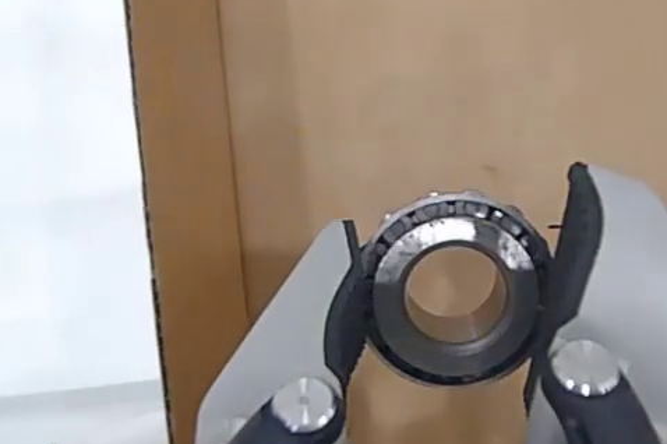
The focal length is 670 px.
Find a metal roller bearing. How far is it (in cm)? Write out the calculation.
Position in the image: (473, 345)
Edges: (456, 194), (456, 384)
Size in pixels = 384 - 194 = 190 px
True size ≈ 3.4 cm
Depth = focal length × true size / size in pixels = 670 × 3.4 / 190 = 12.0 cm
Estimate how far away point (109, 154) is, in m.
0.206
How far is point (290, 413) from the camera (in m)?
0.086
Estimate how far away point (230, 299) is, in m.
0.182
